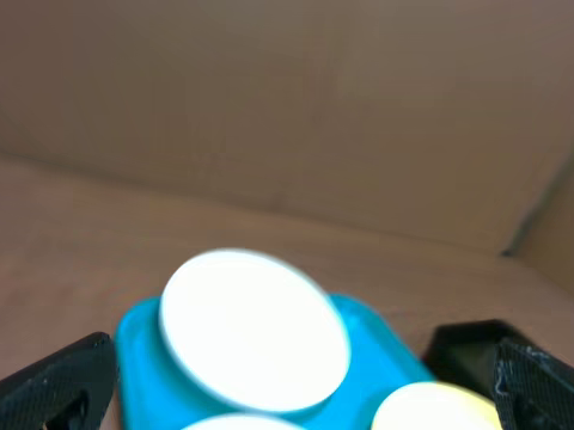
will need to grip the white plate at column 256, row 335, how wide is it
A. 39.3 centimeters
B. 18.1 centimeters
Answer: B
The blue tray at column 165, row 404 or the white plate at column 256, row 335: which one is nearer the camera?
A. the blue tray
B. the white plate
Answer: A
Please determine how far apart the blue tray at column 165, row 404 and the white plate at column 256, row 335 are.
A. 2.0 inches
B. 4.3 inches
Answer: B
